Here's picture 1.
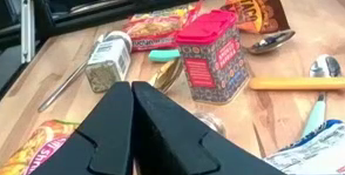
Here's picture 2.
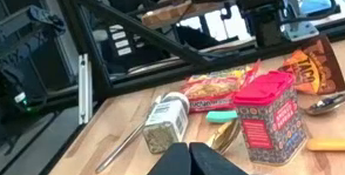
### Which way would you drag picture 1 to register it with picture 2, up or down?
down

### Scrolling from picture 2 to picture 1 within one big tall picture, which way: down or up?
down

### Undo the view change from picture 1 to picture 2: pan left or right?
right

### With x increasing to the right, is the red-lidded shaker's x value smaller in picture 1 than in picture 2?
yes

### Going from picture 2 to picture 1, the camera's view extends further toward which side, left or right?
right

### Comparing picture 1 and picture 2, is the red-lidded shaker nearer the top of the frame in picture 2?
no

